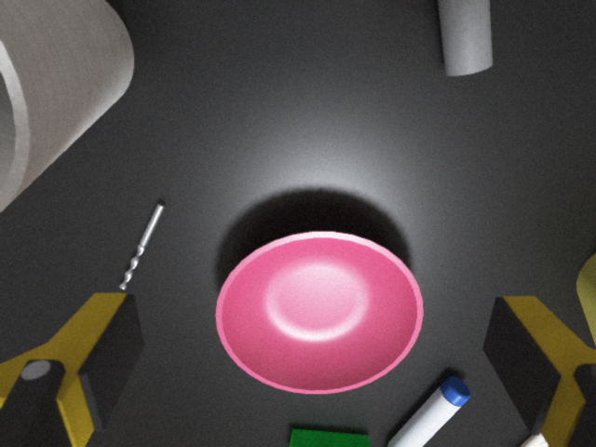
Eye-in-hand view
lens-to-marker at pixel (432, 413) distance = 0.264 metres.
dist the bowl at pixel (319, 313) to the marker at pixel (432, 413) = 0.105 metres.
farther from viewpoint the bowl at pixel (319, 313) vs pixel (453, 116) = The bowl at pixel (319, 313).
